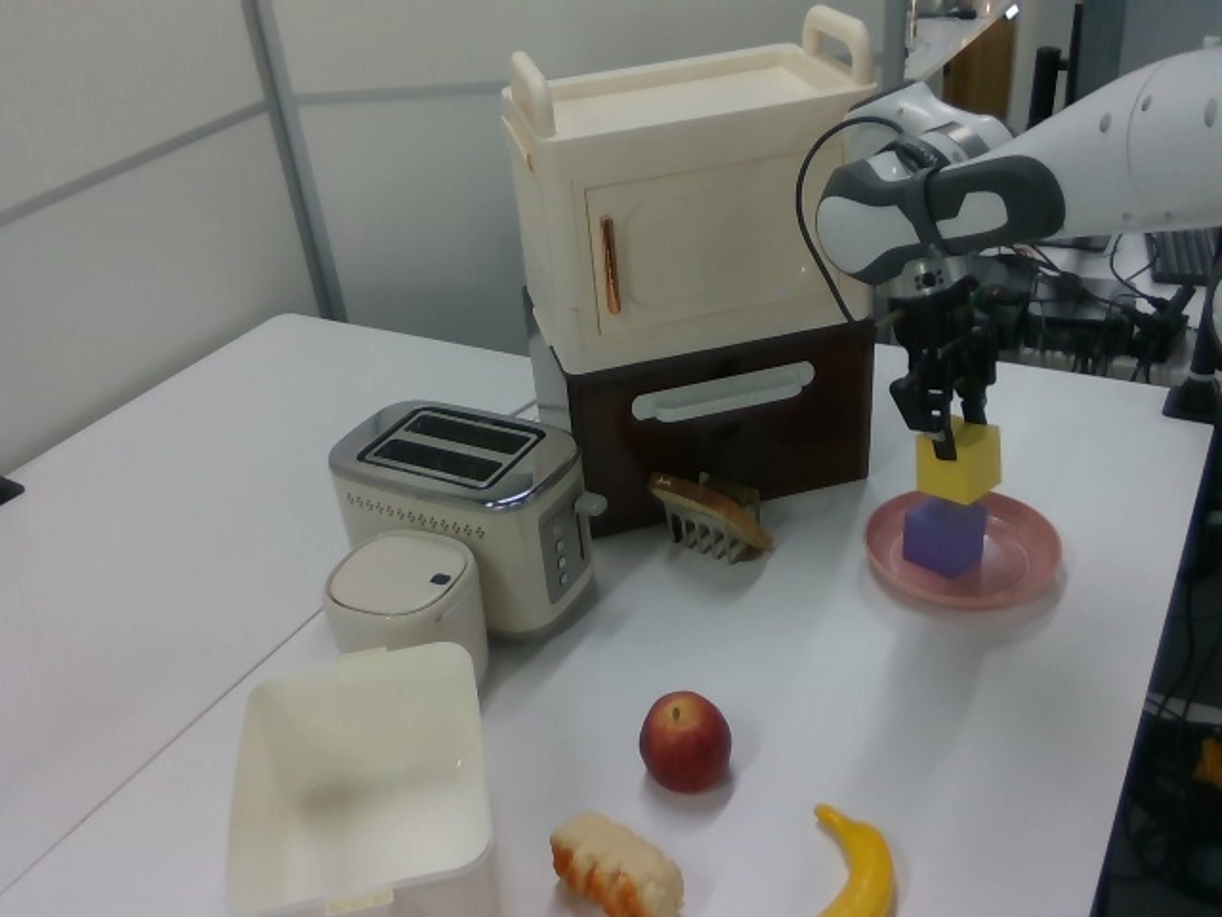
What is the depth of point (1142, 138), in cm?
71.0
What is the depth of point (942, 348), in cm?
111.5
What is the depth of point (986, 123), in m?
0.958
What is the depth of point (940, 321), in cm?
108.3
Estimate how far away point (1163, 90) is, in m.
0.702
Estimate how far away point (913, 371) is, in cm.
111.0
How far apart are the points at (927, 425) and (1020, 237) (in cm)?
33.4
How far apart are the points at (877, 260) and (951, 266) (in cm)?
15.9
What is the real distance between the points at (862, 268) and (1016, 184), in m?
0.185
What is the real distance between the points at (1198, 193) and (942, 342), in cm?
40.3
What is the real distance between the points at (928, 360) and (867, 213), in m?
0.236
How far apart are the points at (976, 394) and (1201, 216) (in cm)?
45.7
